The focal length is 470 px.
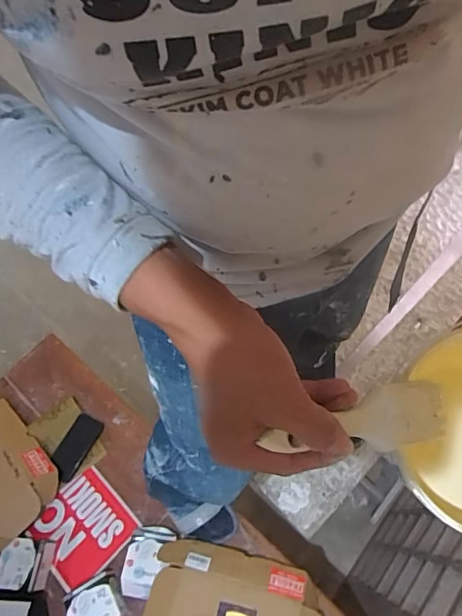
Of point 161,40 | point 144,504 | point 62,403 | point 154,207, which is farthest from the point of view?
point 62,403

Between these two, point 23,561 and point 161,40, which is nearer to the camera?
point 161,40

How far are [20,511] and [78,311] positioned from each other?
1097 millimetres

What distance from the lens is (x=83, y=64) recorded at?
0.21 meters

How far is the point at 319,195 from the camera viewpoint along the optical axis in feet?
0.92

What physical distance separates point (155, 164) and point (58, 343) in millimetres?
1088

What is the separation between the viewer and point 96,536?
1.08 metres

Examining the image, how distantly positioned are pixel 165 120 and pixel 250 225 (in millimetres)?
80

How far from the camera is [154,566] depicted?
1.00m

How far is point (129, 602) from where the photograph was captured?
1.01m

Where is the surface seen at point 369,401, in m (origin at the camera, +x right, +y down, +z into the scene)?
(0.106, 0.071, 0.357)

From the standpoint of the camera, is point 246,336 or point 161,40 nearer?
point 161,40

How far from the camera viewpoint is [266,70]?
23.1 cm

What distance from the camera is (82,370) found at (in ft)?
4.13

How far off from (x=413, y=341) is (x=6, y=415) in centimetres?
104.3

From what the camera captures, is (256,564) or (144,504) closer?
(256,564)

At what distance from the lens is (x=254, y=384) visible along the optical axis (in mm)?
283

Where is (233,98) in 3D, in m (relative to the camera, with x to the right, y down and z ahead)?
(0.002, -0.103, 0.230)

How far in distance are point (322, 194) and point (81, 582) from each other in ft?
3.48

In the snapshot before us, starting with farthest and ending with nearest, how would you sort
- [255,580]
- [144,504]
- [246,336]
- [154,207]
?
[144,504], [255,580], [154,207], [246,336]

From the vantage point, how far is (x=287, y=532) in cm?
187.4

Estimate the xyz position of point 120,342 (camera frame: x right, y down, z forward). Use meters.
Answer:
(-0.467, 0.147, 2.084)

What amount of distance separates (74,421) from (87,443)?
0.07 metres
